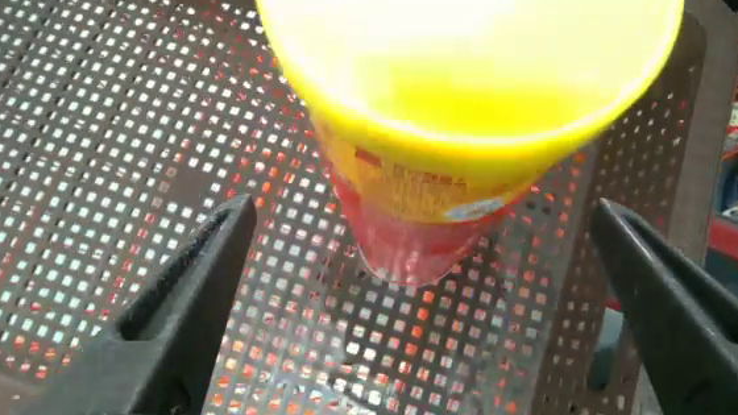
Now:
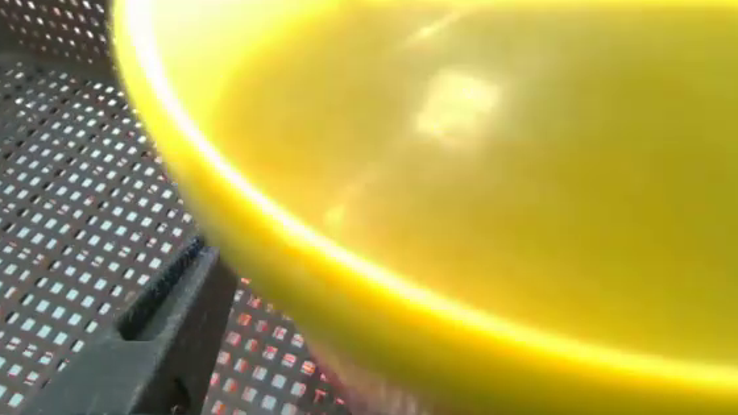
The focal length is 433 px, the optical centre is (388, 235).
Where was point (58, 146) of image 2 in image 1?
[75, 34]
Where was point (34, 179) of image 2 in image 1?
[61, 68]
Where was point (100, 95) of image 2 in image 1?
out of view
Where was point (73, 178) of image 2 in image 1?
[96, 66]
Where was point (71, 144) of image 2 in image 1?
[86, 31]
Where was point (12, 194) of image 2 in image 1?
[45, 82]
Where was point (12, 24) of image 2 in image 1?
out of view
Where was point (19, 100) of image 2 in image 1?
out of view
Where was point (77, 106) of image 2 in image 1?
out of view
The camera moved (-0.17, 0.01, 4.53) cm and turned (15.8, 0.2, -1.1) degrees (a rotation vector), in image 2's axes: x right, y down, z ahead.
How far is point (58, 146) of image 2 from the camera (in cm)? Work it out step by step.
Match in image 1: (75, 34)
Lens distortion: small
Without the rotation = (75, 34) rotated by (-15.8, -0.2, 1.1) degrees = (101, 160)
Disparity in x = 101 - 58 = 43 px
Pixels from centre = 101 - 388 = -287 px
Depth = (focal length × move right - pixels from centre × move ahead) / disparity = (433 × (-0.17) - (-287) × 4.53) / 43 = (-73.61 - (-1300.11)) / 43 = 1226.5 / 43 = 28.5 cm
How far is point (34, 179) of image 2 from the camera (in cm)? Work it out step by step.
Match in image 1: (61, 68)
Lens distortion: small
Without the rotation = (61, 68) rotated by (-15.8, -0.2, 1.1) degrees = (82, 189)
Disparity in x = 82 - 34 = 48 px
Pixels from centre = 82 - 388 = -306 px
Depth = (focal length × move right - pixels from centre × move ahead) / disparity = (433 × (-0.17) - (-306) × 4.53) / 48 = (-73.61 - (-1386.18)) / 48 = 1312.57 / 48 = 27.3 cm
